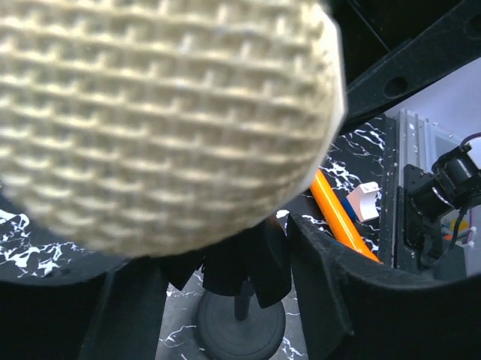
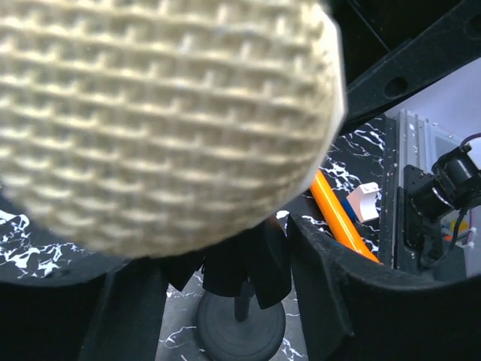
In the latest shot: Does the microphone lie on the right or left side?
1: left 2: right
1: left
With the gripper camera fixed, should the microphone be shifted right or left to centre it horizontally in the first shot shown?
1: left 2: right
2: right
